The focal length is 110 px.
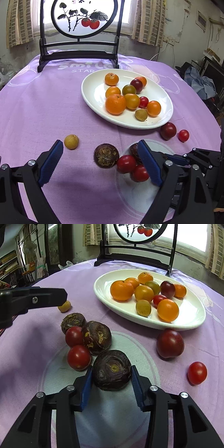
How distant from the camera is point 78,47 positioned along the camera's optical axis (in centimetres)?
89.3

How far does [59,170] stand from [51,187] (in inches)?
1.35

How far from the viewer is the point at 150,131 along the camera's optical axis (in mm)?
230

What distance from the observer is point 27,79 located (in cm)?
29.1

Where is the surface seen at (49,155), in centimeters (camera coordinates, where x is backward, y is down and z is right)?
(-7.7, 3.9, -5.4)

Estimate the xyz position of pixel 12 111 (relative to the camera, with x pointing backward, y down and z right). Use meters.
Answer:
(-0.186, -0.002, -0.256)

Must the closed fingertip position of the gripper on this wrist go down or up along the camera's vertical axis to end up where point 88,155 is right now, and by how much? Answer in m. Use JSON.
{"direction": "down", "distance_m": 0.039}

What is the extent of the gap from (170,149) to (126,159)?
0.125m

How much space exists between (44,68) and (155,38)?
0.993 metres

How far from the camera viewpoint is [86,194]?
122mm

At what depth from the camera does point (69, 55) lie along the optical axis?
40.8 cm

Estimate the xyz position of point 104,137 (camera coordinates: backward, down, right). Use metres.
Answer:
(-0.200, 0.050, -0.013)

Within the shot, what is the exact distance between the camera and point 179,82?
466mm

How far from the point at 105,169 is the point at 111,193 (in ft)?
0.144

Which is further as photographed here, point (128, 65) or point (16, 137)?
point (128, 65)

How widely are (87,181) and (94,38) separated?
3.671 feet

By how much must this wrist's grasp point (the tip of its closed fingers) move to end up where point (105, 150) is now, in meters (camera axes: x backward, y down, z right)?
(-0.034, 0.025, 0.006)

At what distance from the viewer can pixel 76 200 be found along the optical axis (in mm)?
111

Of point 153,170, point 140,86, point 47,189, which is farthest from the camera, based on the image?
point 140,86

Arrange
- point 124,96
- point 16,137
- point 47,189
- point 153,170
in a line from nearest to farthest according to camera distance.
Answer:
1. point 153,170
2. point 47,189
3. point 16,137
4. point 124,96

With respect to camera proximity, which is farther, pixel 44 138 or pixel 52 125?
pixel 52 125

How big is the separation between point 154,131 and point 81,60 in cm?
43.0

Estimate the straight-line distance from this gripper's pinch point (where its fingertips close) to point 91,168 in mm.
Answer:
64

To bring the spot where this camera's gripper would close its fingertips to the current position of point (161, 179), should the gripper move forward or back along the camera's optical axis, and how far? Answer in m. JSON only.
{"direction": "back", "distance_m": 0.070}

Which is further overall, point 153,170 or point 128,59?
point 128,59

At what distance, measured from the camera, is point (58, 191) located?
113mm

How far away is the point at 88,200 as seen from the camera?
0.379 ft
